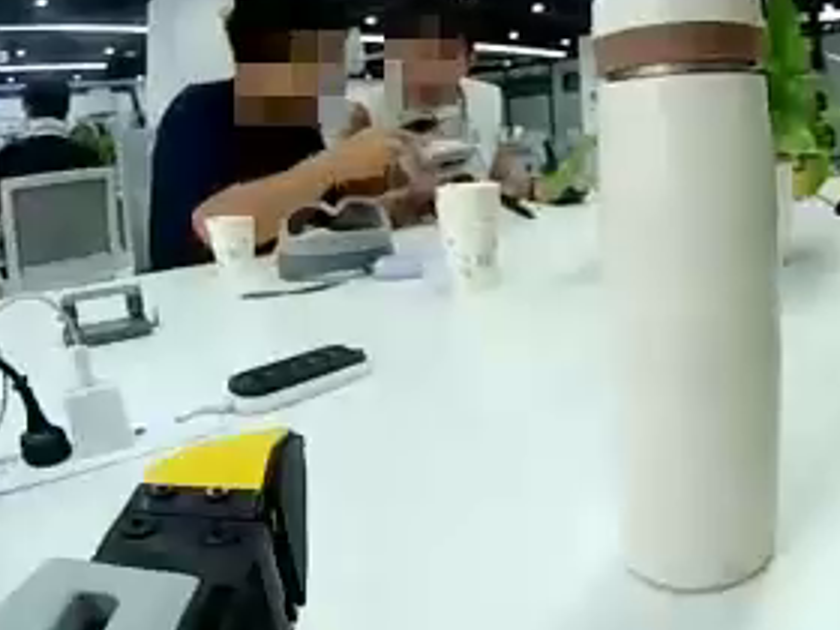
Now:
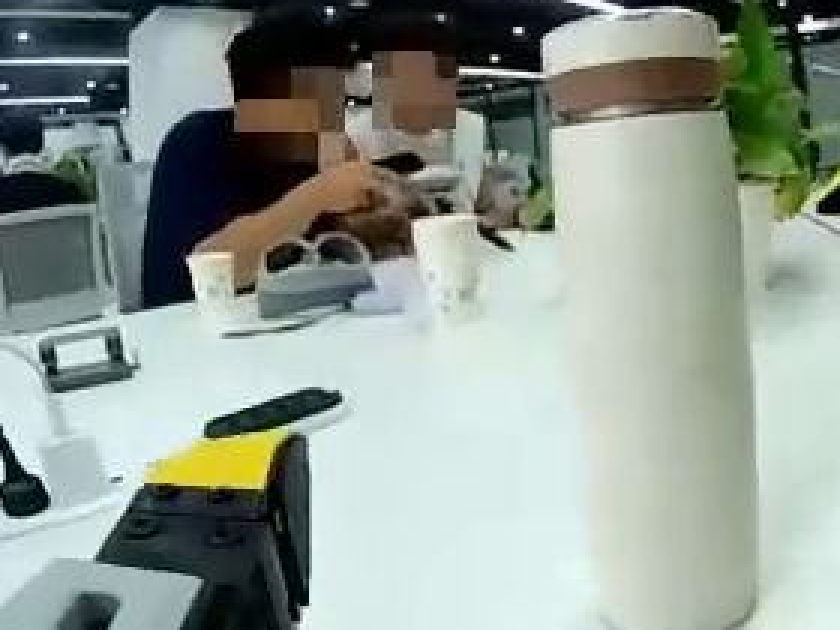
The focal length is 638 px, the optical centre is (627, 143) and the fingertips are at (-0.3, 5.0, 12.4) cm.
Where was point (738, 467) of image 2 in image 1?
[764, 424]
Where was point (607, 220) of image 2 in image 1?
[647, 178]
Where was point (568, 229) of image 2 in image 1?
[607, 189]
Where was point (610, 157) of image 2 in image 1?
[653, 115]
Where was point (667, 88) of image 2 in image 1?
[712, 49]
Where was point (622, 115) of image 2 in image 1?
[668, 73]
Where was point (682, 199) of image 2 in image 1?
[723, 159]
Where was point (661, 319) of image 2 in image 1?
[699, 270]
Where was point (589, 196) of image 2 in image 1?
[629, 155]
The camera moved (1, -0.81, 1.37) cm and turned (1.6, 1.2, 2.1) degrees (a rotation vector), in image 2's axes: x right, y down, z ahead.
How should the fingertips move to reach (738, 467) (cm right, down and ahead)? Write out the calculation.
Match in image 1: (764, 424)
Lens distortion: too large to triangulate
Depth ≈ 18.9 cm
Right of the camera ≈ 3.7 cm
Down from the camera ≈ 10.7 cm
From the fingertips = (right, down, depth) - fingertips = (3.7, 10.7, 18.9) - (-0.3, 5.0, 12.4) = (4.0, 5.7, 6.5) cm
Would closing now pinch that exact spot? no
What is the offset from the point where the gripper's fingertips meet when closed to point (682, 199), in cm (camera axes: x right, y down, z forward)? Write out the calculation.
Match in image 1: (723, 159)
Lens distortion: small
Without the rotation = (723, 159) rotated by (-1.6, -1.2, -2.1) degrees = (710, 173)
Disparity in x = 710 - 682 = 28 px
Pixels from centre = 710 - 627 = 83 px
Depth = (focal length × move right - pixels from centre × move ahead) / disparity = (638 × 1 - 83 × 1.37) / 28 = (638 - 113.71) / 28 = 524.29 / 28 = 18.7 cm
Right of the camera = (x - centre x) × depth / focal length = (682 - 627) × 18.7 / 638 = 1.6 cm
Down from the camera = (y - centre y) × depth / focal length = (199 - 143) × 18.7 / 638 = 1.6 cm
From the fingertips = (right, down, depth) - fingertips = (1.6, 1.6, 18.7) - (-0.3, 5.0, 12.4) = (1.9, -3.4, 6.3) cm
Would closing now pinch that exact spot? no
